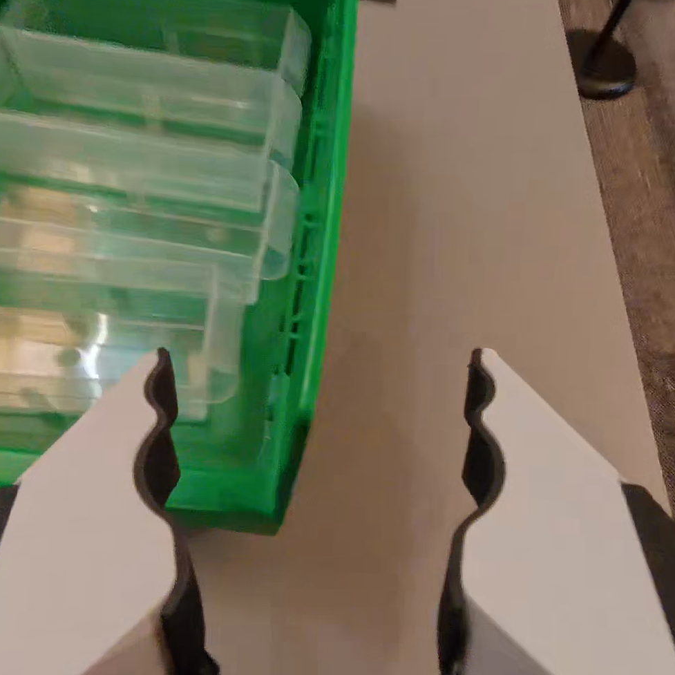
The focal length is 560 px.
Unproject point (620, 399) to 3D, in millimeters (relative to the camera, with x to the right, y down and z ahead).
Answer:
(137, 33, 271)

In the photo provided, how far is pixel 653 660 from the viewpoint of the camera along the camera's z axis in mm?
61

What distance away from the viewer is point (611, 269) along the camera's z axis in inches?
12.33

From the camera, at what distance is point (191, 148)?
25.9 centimetres

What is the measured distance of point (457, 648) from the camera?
7.2cm

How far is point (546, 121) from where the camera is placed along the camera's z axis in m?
0.37

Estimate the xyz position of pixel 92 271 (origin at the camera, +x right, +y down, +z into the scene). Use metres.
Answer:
(-0.105, -0.026, 0.240)

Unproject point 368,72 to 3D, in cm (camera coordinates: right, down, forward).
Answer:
(1.9, -16.1, 37.3)

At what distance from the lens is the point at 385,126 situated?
0.35 meters

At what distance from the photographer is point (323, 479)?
0.23 meters

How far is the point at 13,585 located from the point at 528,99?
0.39m

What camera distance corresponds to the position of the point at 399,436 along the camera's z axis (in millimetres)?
248

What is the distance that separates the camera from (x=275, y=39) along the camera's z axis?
13.05 inches
